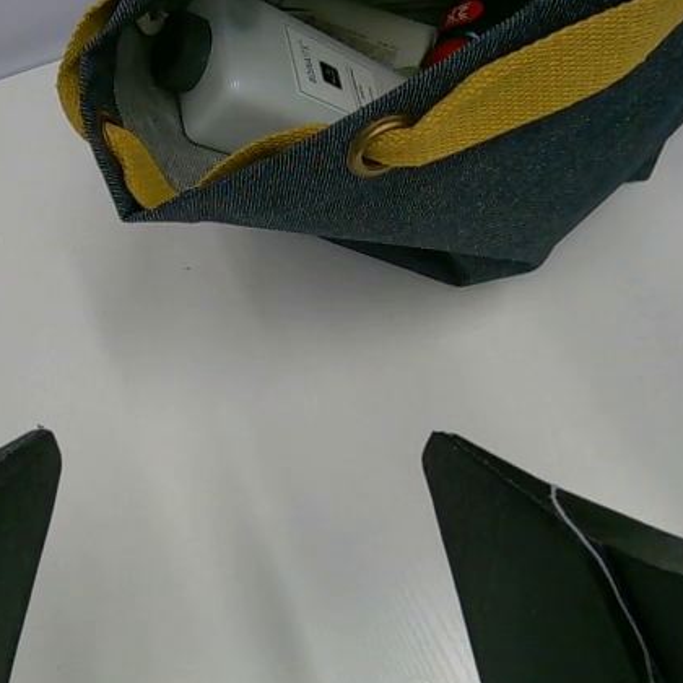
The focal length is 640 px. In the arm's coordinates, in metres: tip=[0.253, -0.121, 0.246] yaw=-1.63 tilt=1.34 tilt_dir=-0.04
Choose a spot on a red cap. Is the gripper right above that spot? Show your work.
Red cap: pixel (467, 10)
Where the gripper would land: (290, 593)
Gap right in the image ≈ 0.126 m
Gap up in the image ≈ 0.340 m
Image right, in the arm's axes = (cos(yaw), sin(yaw)) = (cos(-1.63), sin(-1.63)) = (-0.059, -0.998)
Image up, in the arm's axes = (-sin(yaw), cos(yaw)) = (0.998, -0.059)
Move = gap right × image right + gap up × image up = 0.126 × (-0.059, -0.998) + 0.340 × (0.998, -0.059) = (0.332, -0.146) m
New position = tip + move = (0.253, -0.121) + (0.332, -0.146) = (0.585, -0.267) m
Length of the move = √(0.332² + (-0.146)²) = 0.363 m
Lined up (within 0.02 m)? 0.363 ≥ 0.02, so no
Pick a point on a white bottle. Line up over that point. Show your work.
White bottle: pixel (269, 78)
Where the gripper would land: (290, 593)
Gap right in the image ≈ 0.001 m
Gap up in the image ≈ 0.213 m
Image right, in the arm's axes = (cos(yaw), sin(yaw)) = (cos(-1.63), sin(-1.63)) = (-0.059, -0.998)
Image up, in the arm's axes = (-sin(yaw), cos(yaw)) = (0.998, -0.059)
Move = gap right × image right + gap up × image up = 0.001 × (-0.059, -0.998) + 0.213 × (0.998, -0.059) = (0.213, -0.014) m
New position = tip + move = (0.253, -0.121) + (0.213, -0.014) = (0.466, -0.135) m
Length of the move = √(0.213² + (-0.014)²) = 0.213 m
Lined up to begin with (within 0.02 m)? 0.213 ≥ 0.02, so no
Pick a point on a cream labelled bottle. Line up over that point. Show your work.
Cream labelled bottle: pixel (358, 30)
Where the gripper would land: (290, 593)
Gap right in the image ≈ 0.060 m
Gap up in the image ≈ 0.375 m
Image right, in the arm's axes = (cos(yaw), sin(yaw)) = (cos(-1.63), sin(-1.63)) = (-0.059, -0.998)
Image up, in the arm's axes = (-sin(yaw), cos(yaw)) = (0.998, -0.059)
Move = gap right × image right + gap up × image up = 0.060 × (-0.059, -0.998) + 0.375 × (0.998, -0.059) = (0.371, -0.082) m
New position = tip + move = (0.253, -0.121) + (0.371, -0.082) = (0.624, -0.203) m
Length of the move = √(0.371² + (-0.082)²) = 0.380 m
Lined up to begin with (within 0.02 m)? 0.380 ≥ 0.02, so no
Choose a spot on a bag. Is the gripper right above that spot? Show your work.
Bag: pixel (496, 200)
Where the gripper would land: (290, 593)
Gap right in the image ≈ 0.101 m
Gap up in the image ≈ 0.143 m
Image right, in the arm's axes = (cos(yaw), sin(yaw)) = (cos(-1.63), sin(-1.63)) = (-0.059, -0.998)
Image up, in the arm's axes = (-sin(yaw), cos(yaw)) = (0.998, -0.059)
Move = gap right × image right + gap up × image up = 0.101 × (-0.059, -0.998) + 0.143 × (0.998, -0.059) = (0.137, -0.109) m
New position = tip + move = (0.253, -0.121) + (0.137, -0.109) = (0.390, -0.230) m
Length of the move = √(0.137² + (-0.109)²) = 0.175 m
Lined up (within 0.02 m)? 0.175 ≥ 0.02, so no
